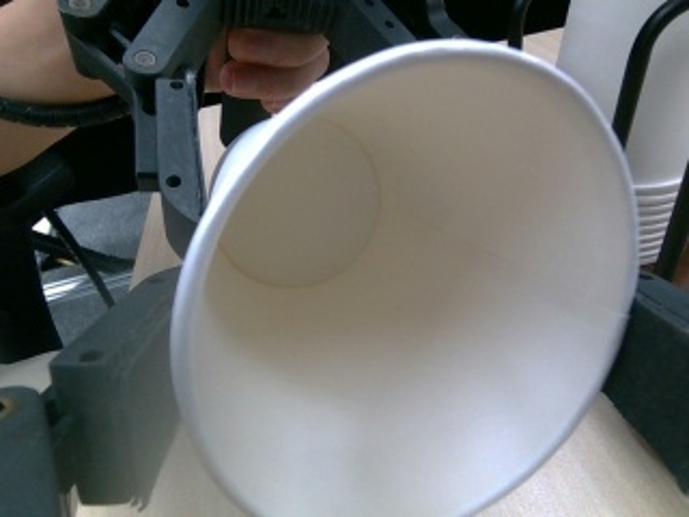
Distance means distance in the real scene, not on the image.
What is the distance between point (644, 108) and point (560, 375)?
141 mm

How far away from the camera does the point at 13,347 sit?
0.411 meters

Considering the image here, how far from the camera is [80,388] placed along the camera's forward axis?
62 mm

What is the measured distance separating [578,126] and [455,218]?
3.4 centimetres

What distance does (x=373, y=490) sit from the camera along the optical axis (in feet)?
0.258

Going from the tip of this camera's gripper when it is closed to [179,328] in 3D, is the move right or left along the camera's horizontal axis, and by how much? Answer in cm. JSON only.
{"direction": "left", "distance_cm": 3.1}

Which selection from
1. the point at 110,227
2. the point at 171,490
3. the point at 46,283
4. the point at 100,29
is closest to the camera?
the point at 100,29

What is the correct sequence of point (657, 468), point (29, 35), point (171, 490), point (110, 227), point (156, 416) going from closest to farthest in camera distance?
point (156, 416) < point (657, 468) < point (171, 490) < point (29, 35) < point (110, 227)

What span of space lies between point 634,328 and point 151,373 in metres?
0.080

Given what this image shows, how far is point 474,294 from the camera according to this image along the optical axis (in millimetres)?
98

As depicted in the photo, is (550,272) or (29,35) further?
(29,35)

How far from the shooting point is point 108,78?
4.83 inches

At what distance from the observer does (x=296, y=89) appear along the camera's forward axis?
18.3cm

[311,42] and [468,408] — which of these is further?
[311,42]

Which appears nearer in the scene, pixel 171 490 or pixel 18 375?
pixel 171 490

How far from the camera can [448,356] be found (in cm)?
9.6

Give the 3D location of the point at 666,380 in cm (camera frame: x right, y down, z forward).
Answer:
(5.1, 1.9, 7.3)

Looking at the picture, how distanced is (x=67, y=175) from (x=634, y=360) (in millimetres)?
393

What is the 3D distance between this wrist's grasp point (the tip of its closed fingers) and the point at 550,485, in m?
0.107

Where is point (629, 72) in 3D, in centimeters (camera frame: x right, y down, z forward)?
(9.6, -6.3, 15.4)

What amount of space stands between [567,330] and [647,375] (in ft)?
0.046

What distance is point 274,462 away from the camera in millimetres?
74

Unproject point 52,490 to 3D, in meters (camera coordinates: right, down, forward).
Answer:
(-0.031, 0.024, 0.049)

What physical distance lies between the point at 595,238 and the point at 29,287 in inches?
17.46

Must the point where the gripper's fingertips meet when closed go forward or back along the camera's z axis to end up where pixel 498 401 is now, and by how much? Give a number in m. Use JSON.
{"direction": "back", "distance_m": 0.024}

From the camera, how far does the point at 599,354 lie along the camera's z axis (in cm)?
8.1

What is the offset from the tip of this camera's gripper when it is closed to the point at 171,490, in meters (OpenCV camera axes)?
(-0.078, 0.084, 0.071)
